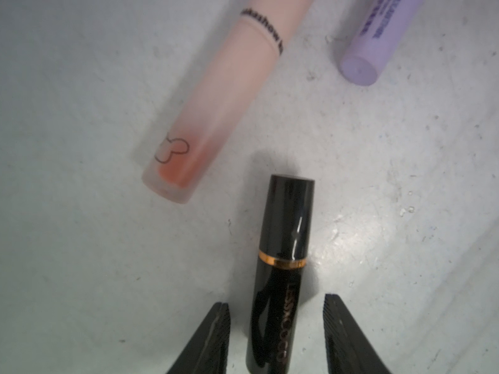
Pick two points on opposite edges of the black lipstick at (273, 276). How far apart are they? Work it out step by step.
Actual size ≈ 1.8 cm
Endpoints: (255, 274), (301, 280)
Size in pixels = √((301 − 255)² + (280 − 274)²) = 46 px
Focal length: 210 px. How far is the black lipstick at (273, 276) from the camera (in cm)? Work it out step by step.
Depth = focal length × actual size ÷ size in pixels = 210 × 1.8 ÷ 46 = 8.2 cm
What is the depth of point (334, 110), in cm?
8.9
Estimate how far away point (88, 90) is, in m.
0.073
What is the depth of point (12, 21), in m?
0.067
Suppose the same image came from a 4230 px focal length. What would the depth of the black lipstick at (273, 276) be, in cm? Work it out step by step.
Depth = focal length × actual size ÷ size in pixels = 4230 × 1.8 ÷ 46 = 165.5 cm
